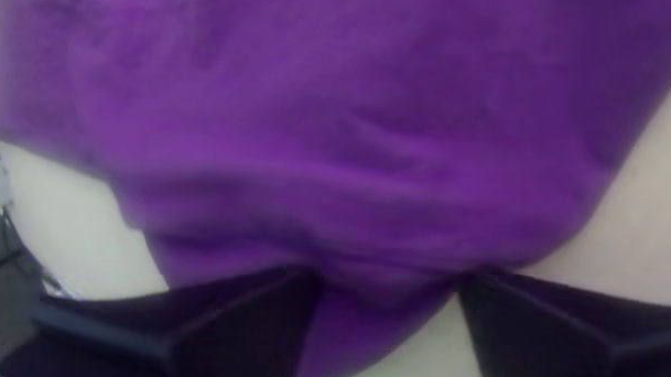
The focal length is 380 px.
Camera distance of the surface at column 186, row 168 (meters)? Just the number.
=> 0.124
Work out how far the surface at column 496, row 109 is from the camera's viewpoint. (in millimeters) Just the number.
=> 90
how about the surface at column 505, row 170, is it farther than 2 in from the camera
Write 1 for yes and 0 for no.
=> 1
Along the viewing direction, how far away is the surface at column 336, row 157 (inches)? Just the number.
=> 4.2
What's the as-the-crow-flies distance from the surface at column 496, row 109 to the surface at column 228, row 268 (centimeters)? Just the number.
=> 10.9
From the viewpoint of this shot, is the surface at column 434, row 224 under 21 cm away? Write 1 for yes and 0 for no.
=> 1
